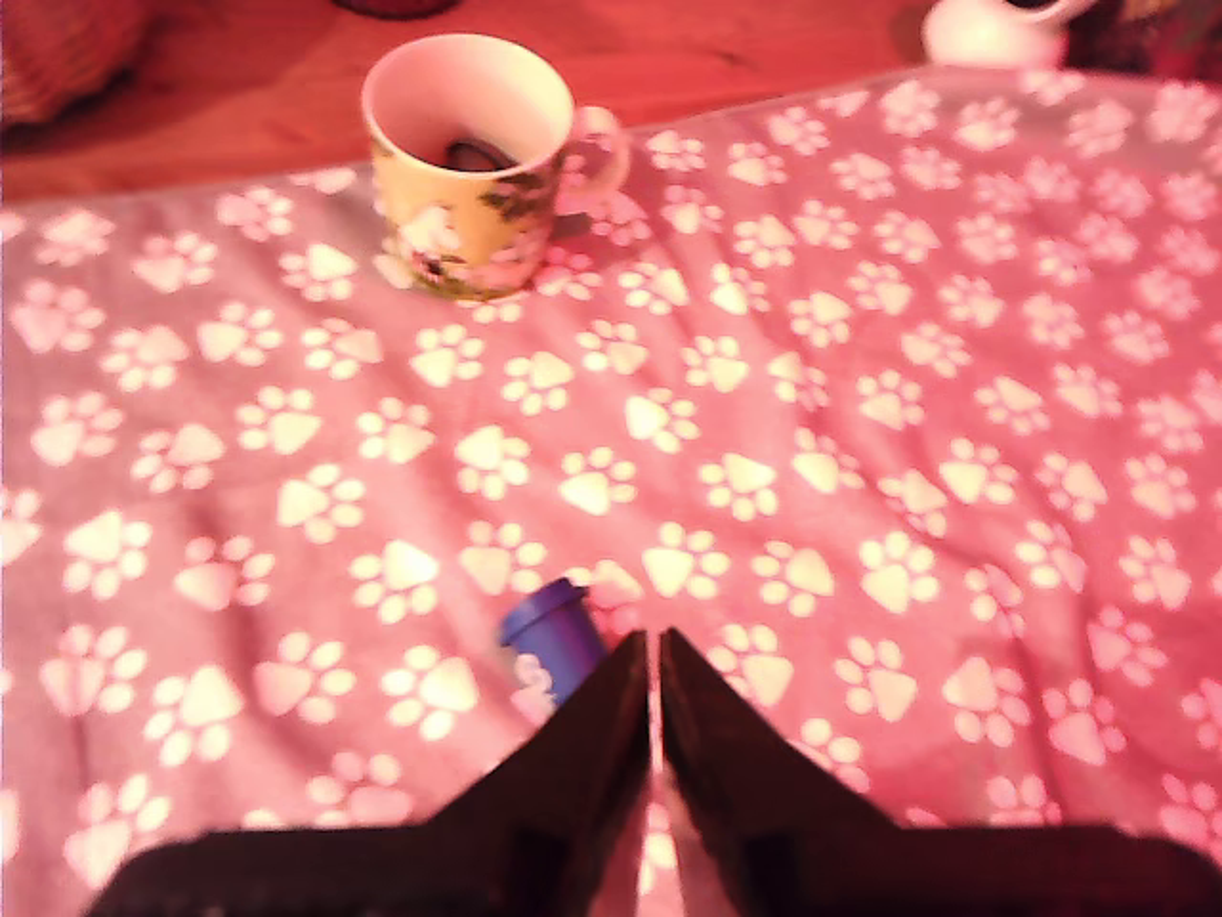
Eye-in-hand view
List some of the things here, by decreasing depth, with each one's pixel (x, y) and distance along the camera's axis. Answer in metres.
- white ceramic cup: [969, 33]; 0.498 m
- dark round object: [470, 153]; 0.400 m
- wicker basket: [56, 52]; 0.372 m
- floral mug: [459, 235]; 0.352 m

